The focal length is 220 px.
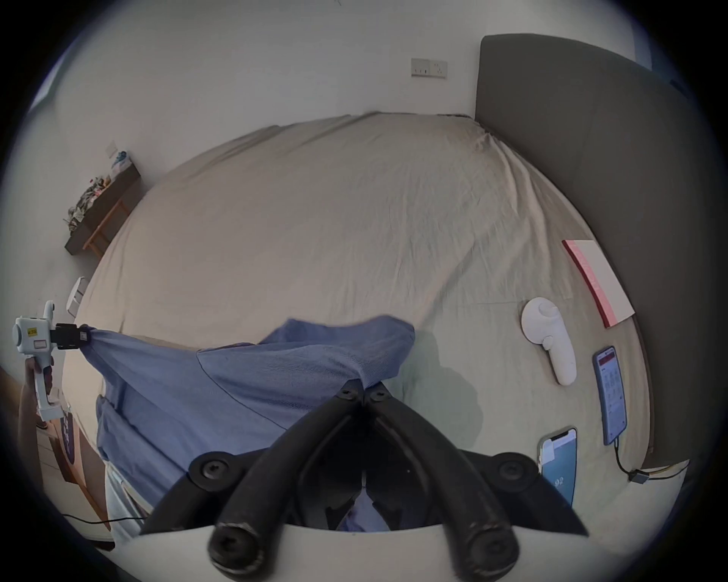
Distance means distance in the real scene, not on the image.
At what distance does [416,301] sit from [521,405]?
20.5cm

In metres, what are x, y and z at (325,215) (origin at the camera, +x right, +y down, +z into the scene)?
(-0.075, -0.151, 0.405)

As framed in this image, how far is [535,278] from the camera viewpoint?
0.961 ft

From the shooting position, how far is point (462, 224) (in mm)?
367

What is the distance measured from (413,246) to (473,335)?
0.558 ft

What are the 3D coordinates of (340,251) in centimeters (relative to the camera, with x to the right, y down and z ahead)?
(-3.9, -6.6, 35.0)

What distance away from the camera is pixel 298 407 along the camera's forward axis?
0.206 metres

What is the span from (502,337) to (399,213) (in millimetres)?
282

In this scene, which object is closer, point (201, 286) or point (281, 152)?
point (201, 286)

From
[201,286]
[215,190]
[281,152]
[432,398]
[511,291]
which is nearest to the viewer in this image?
[432,398]

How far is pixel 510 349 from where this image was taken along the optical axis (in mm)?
243

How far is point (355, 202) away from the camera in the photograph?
1.373 feet

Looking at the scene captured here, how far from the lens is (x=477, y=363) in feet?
0.786

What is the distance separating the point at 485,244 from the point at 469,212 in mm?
88

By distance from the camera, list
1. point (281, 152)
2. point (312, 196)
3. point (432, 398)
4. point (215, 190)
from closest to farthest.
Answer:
1. point (432, 398)
2. point (312, 196)
3. point (215, 190)
4. point (281, 152)

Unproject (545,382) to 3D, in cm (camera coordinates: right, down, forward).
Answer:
(24.8, 12.5, 20.9)

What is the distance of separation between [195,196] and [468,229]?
858 millimetres

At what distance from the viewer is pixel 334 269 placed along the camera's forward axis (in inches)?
13.05

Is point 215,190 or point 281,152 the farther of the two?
point 281,152

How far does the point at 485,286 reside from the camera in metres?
0.295

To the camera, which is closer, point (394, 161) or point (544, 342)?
point (544, 342)

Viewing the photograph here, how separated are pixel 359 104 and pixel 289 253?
0.993 meters

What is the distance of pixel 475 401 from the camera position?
0.216 meters
